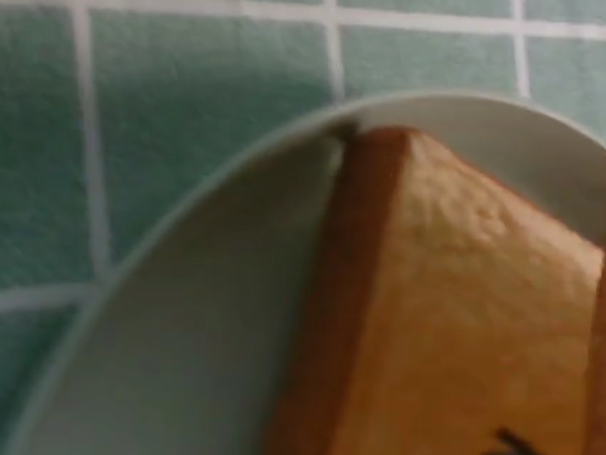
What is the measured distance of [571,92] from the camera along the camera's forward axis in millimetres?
249

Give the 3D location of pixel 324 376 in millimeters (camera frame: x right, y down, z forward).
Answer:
(3, 20, 169)

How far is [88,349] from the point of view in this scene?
0.167 meters

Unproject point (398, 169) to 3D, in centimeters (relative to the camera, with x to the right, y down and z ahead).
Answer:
(1.2, -0.8, 16.7)

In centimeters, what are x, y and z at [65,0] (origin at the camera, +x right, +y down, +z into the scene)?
(-3.2, -3.1, 17.3)

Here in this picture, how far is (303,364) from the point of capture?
17.8cm

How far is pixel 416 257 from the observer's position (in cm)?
16.7

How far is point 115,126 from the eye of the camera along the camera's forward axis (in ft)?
0.584

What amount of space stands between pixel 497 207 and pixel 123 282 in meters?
0.052

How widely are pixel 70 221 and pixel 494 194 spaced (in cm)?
5.8

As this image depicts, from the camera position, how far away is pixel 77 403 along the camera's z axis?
167 millimetres

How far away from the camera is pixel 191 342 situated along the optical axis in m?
0.179

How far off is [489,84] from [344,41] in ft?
0.121

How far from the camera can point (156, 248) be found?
174 millimetres

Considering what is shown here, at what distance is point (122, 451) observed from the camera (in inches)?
6.77
